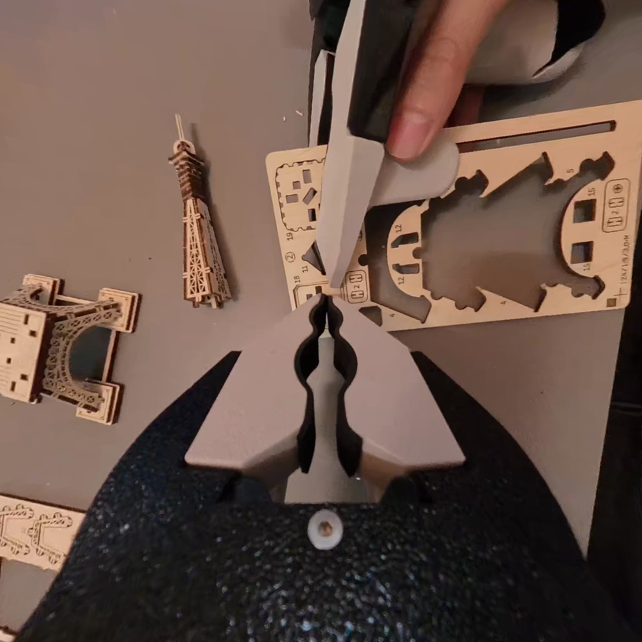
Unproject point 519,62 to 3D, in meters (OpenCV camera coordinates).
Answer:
(0.087, -0.113, 0.129)

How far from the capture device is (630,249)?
0.454 ft

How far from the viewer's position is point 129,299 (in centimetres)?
18.5

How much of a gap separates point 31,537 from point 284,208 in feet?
0.859

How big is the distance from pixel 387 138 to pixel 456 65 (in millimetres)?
31

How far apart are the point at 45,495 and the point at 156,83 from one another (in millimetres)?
279

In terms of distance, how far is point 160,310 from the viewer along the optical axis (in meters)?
0.187

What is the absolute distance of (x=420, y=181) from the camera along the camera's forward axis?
0.127m

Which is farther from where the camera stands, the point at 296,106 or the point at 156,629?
the point at 296,106

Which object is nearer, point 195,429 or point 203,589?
point 203,589

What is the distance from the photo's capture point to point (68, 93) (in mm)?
209

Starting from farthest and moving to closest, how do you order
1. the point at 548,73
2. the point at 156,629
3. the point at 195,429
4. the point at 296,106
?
the point at 296,106 → the point at 548,73 → the point at 195,429 → the point at 156,629

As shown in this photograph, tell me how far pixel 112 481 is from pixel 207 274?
0.389 ft

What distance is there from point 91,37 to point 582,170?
0.317 m

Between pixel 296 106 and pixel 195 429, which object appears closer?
pixel 195 429

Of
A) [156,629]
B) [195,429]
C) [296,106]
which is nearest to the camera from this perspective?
[156,629]

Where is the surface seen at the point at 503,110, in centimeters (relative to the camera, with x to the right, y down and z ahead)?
(9.8, -11.3, 15.9)

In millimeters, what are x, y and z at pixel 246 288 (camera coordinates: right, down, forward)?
(-45, -19, 178)

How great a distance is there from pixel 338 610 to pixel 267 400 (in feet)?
0.153

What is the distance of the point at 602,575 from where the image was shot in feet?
0.564

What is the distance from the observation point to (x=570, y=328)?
0.146 metres

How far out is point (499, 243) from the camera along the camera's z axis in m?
0.155

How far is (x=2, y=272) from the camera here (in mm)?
209
